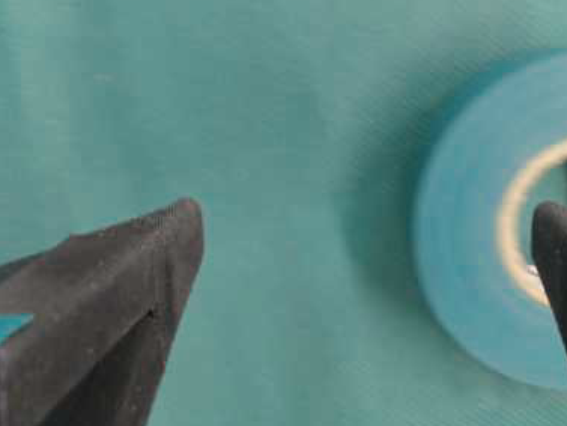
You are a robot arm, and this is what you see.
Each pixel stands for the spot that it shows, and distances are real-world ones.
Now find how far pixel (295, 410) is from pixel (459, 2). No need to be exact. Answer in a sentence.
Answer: From pixel (459, 2) to pixel (295, 410) it is 10 centimetres.
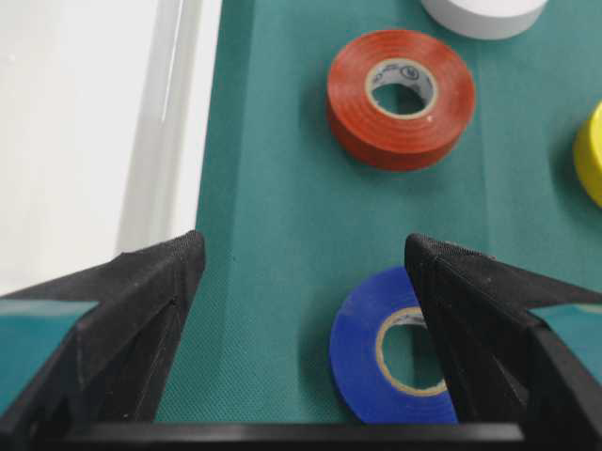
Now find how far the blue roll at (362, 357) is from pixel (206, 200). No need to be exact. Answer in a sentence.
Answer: From pixel (206, 200) to the blue roll at (362, 357) it is 11 centimetres.
